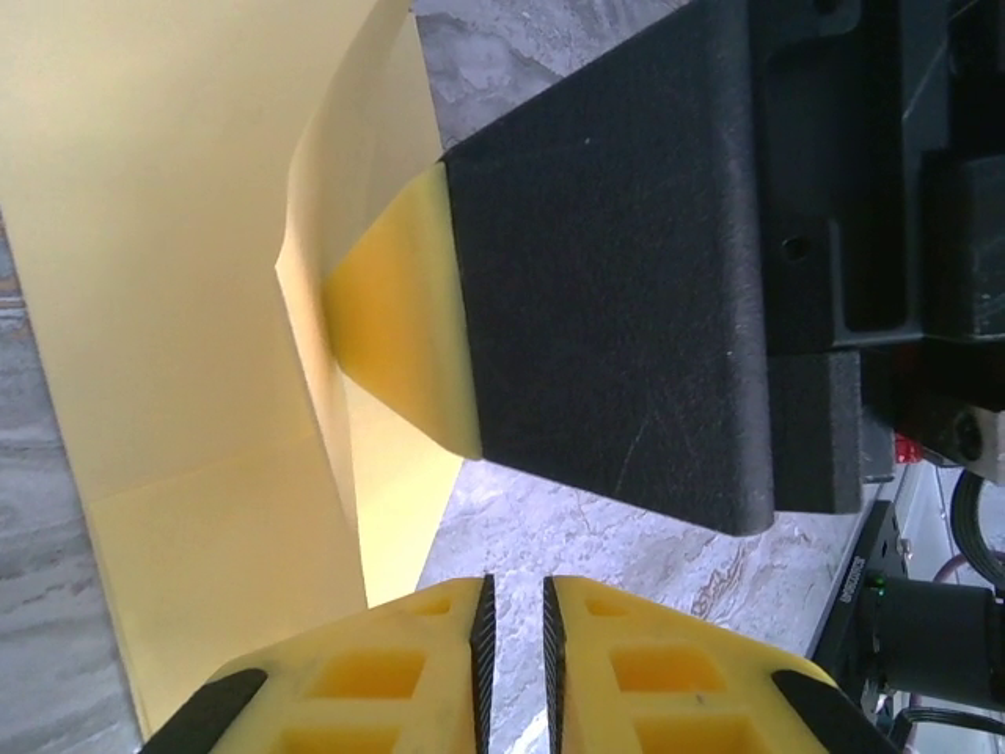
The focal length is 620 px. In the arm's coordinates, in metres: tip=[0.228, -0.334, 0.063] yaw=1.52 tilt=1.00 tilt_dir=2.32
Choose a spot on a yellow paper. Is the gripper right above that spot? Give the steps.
Yellow paper: pixel (200, 150)
Where the gripper would land: (342, 582)
Offset right in the image ≈ -0.037 m
Offset up in the image ≈ 0.079 m
Image right, in the arm's axes = (cos(yaw), sin(yaw)) = (cos(1.52), sin(1.52)) = (0.051, 0.999)
Image up, in the arm's axes = (-sin(yaw), cos(yaw)) = (-0.999, 0.051)
Move = offset right × image right + offset up × image up = -0.037 × (0.051, 0.999) + 0.079 × (-0.999, 0.051) = (-0.081, -0.033) m
Goal = tip + move = (0.228, -0.334) + (-0.081, -0.033) = (0.147, -0.367) m
Distance to move = √((-0.081)² + (-0.033)²) = 0.087 m
Lined up (within 0.02 m)? 0.087 ≥ 0.02, so no
